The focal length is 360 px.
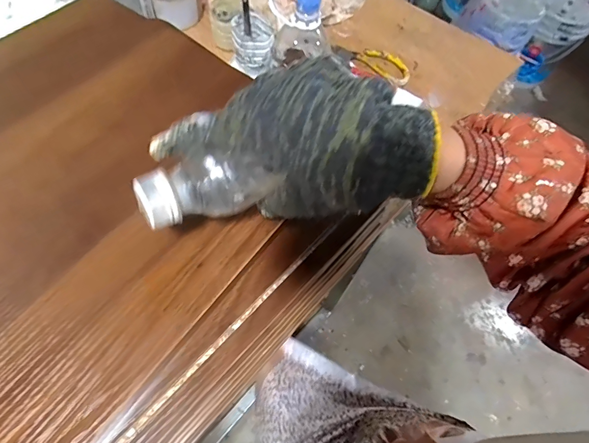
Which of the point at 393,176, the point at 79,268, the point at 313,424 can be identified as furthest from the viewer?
the point at 313,424

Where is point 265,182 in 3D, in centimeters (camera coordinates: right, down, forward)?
(-1.8, -2.5, 23.1)

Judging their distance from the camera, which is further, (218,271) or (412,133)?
(218,271)

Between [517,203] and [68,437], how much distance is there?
0.956 ft

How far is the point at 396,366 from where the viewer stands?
4.076 ft

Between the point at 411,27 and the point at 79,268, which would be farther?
the point at 411,27

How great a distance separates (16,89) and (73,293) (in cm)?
23.1

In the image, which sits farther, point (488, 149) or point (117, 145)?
point (117, 145)

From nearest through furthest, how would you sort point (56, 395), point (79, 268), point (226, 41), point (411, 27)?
1. point (56, 395)
2. point (79, 268)
3. point (226, 41)
4. point (411, 27)

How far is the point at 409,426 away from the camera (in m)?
0.456

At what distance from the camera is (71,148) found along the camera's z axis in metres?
0.307

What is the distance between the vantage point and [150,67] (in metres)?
0.346

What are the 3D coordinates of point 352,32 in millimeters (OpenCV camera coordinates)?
(115, -373, 715)

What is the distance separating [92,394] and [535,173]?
292 millimetres

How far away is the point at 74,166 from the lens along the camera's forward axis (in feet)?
0.977

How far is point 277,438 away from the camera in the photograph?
58.3 centimetres

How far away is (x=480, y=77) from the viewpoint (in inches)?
25.02

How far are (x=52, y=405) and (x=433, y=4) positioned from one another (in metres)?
2.026

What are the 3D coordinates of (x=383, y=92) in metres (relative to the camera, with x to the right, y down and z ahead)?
(0.051, -0.074, 0.208)

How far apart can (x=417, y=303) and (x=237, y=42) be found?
1.056m

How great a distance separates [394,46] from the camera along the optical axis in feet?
2.244

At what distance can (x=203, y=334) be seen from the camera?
25.3 centimetres

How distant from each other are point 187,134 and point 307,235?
0.399ft
